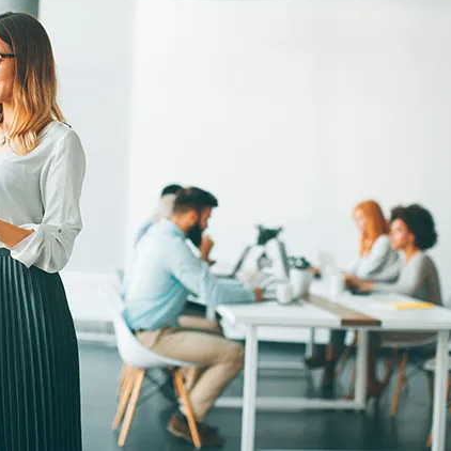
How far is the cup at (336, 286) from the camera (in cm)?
475.8
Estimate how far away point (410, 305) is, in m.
4.332
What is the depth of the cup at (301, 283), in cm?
462.5
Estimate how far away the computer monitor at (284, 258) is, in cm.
536.3
